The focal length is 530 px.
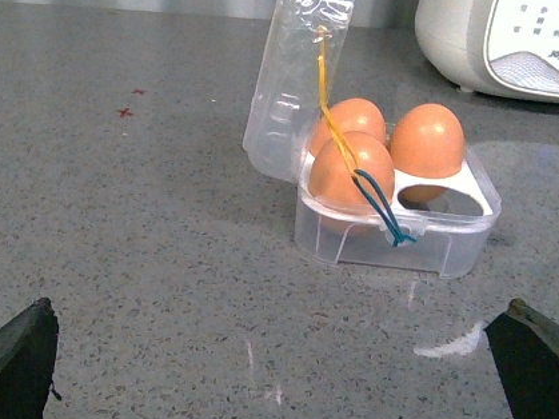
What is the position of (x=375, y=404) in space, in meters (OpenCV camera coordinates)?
(0.037, 0.076, 0.210)

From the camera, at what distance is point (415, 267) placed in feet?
0.919

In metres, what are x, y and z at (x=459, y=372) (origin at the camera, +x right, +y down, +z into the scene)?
(0.074, 0.068, 0.229)

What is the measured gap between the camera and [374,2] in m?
0.718

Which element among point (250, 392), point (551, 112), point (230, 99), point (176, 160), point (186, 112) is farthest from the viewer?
point (551, 112)

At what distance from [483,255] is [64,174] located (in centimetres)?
25.4

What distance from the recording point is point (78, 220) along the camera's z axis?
0.946 ft

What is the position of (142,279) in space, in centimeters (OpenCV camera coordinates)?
(-6.7, 3.4, 25.4)

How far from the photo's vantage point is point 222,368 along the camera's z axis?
0.215 m

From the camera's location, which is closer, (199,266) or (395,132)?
(199,266)

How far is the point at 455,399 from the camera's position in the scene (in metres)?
0.217

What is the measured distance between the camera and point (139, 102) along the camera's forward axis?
0.439 meters

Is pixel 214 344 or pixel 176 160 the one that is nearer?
pixel 214 344

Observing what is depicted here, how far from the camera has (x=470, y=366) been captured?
234 mm

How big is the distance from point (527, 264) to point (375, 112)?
11.6cm

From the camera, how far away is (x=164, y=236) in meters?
0.284

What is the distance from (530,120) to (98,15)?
529 mm

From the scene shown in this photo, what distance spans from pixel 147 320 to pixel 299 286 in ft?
0.248

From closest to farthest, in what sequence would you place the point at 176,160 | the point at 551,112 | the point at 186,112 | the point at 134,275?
the point at 134,275 < the point at 176,160 < the point at 186,112 < the point at 551,112

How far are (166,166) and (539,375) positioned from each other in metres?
0.289

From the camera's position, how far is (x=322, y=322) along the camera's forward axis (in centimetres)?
24.4

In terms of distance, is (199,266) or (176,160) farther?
(176,160)

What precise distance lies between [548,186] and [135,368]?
1.012ft
